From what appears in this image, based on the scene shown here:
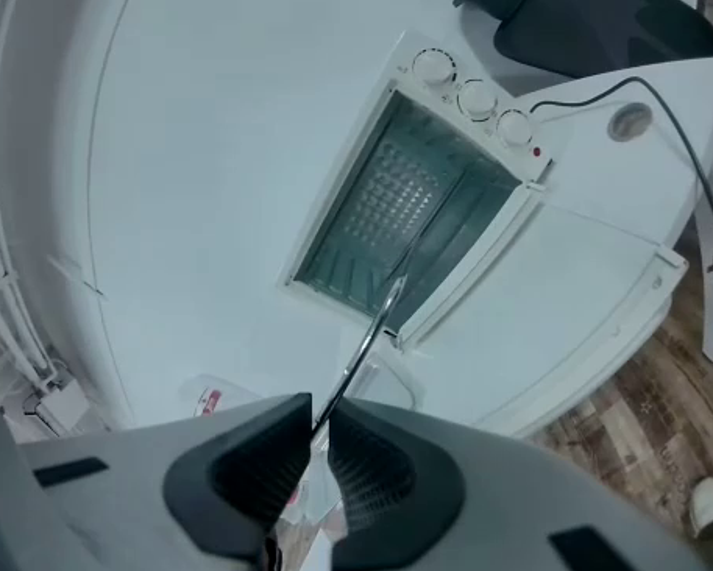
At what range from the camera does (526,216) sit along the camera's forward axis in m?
0.280

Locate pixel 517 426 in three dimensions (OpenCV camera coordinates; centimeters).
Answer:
(15.6, 13.2, 18.8)

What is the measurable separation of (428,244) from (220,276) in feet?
2.606

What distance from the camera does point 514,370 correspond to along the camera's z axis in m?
0.224

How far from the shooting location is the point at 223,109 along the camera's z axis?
1.828 ft

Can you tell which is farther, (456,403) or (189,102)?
(189,102)

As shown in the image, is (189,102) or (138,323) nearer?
(189,102)

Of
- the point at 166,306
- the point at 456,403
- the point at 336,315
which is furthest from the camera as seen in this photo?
the point at 166,306

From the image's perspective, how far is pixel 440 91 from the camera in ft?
0.761

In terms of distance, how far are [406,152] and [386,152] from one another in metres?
0.045

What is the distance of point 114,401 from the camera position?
1873 millimetres

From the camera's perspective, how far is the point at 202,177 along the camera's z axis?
2.175ft

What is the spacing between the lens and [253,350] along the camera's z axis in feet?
3.474

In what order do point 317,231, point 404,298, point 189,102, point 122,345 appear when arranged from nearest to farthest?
point 317,231 → point 404,298 → point 189,102 → point 122,345

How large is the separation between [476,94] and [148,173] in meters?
1.056

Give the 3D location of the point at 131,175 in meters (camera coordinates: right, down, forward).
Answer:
(-0.902, -0.456, 0.646)

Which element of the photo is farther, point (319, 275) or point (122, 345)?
point (122, 345)

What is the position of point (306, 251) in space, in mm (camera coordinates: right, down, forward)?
(-76, -51, 352)

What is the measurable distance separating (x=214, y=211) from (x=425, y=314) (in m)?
0.770

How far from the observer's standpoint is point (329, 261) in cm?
50.1

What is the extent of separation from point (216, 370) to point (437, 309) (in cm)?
132.6

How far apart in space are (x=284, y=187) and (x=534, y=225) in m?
0.654

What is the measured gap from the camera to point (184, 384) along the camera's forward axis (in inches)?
43.75
